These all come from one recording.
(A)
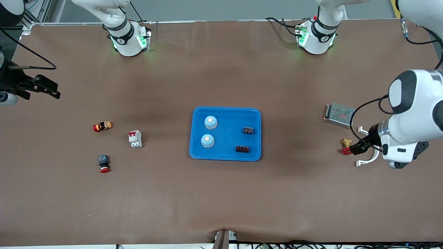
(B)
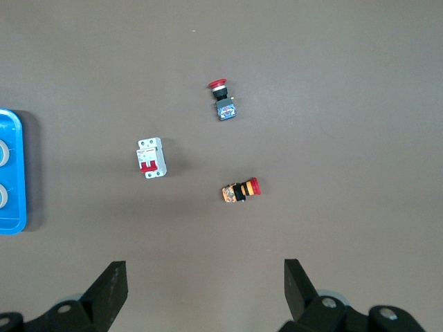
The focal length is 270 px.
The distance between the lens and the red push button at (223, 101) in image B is 0.527 m.
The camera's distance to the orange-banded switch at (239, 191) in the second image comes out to 0.556 m.
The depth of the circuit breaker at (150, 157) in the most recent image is 0.505 m.
